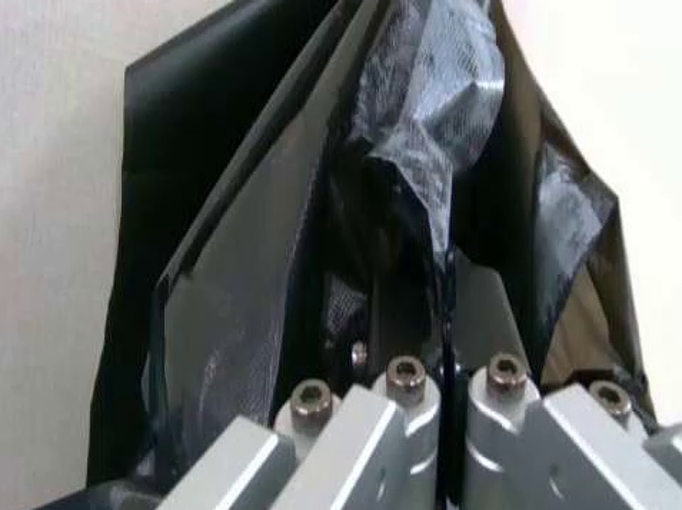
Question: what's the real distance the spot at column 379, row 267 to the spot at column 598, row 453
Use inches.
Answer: It's about 2.5in.

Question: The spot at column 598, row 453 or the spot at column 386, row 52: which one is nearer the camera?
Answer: The spot at column 598, row 453 is in front.

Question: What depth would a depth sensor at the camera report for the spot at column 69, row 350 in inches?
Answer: Maybe 11.2in.

